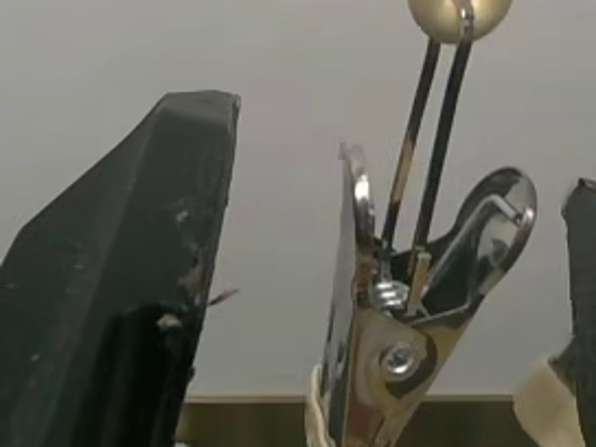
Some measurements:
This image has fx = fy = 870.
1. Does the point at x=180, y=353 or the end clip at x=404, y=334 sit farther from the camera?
Looks like the end clip at x=404, y=334.
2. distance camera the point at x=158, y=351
69 mm from the camera.
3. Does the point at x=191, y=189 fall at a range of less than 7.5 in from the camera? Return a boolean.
True
